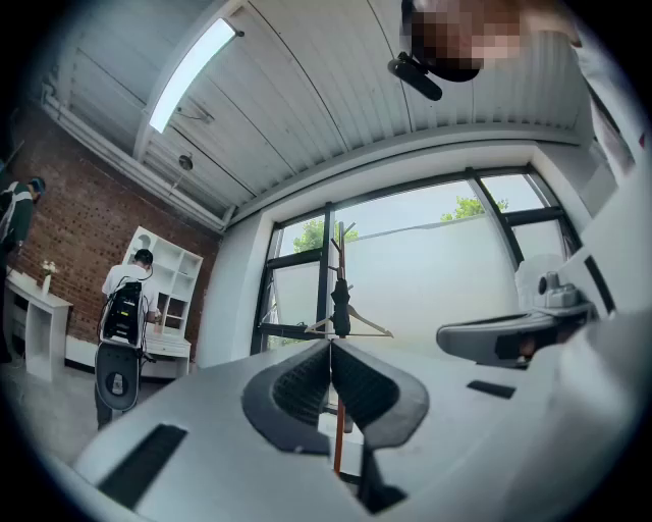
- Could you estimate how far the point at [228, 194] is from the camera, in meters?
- About 2.049 meters.
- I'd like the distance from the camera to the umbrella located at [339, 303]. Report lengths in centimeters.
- Looks like 65.7 centimeters.
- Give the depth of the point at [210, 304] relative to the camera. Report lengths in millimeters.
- 1903 millimeters.
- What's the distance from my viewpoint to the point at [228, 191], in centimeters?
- It's 199.3 centimeters away.
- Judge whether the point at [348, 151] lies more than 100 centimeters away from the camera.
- yes
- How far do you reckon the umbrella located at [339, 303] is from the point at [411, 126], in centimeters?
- Roughly 179.4 centimeters.
